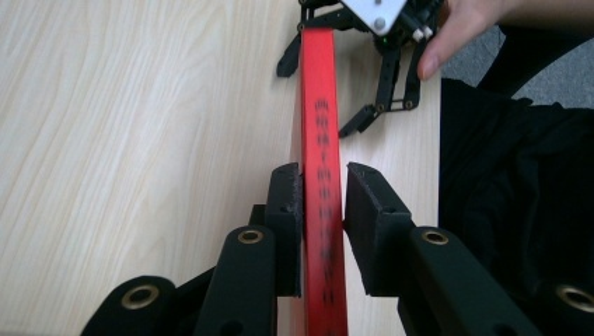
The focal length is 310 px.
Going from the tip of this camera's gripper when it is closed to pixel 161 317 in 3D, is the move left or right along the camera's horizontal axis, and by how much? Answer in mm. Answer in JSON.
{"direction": "left", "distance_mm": 33}

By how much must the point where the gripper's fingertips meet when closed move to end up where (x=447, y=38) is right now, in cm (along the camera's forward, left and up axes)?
(10.3, -9.8, 10.1)

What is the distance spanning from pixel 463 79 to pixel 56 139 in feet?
3.88

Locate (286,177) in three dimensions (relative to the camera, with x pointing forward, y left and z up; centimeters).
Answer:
(9.6, 0.3, -0.3)

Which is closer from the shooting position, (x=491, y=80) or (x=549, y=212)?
(x=549, y=212)

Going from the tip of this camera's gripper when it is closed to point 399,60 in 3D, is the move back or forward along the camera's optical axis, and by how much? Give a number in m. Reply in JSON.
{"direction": "forward", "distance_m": 0.132}

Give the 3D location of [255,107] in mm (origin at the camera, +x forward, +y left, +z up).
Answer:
(290, 39, 58)

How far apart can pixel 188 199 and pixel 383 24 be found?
20.2 cm

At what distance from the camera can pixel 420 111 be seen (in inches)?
11.70

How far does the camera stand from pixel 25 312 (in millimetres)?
233

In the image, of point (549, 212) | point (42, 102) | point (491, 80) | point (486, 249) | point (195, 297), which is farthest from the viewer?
point (491, 80)

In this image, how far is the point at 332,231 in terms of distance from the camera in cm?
9.0

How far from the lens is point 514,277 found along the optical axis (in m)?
0.31

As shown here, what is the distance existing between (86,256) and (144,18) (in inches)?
9.20

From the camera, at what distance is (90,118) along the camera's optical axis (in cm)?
27.7

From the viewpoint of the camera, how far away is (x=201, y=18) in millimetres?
312

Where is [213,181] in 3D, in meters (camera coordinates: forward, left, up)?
(0.269, 0.074, -0.012)

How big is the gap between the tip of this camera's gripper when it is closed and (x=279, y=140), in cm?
17.5

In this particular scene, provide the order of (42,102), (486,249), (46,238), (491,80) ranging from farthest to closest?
(491,80), (486,249), (42,102), (46,238)

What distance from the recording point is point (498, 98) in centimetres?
40.5

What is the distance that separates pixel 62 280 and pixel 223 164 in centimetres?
15.6

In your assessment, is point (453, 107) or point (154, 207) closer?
point (154, 207)

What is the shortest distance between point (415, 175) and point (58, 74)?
13.74 inches

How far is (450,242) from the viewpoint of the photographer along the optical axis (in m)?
0.07

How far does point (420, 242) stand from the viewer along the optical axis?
6.8 centimetres

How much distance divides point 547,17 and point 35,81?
470 mm

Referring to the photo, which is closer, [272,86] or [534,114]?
[272,86]
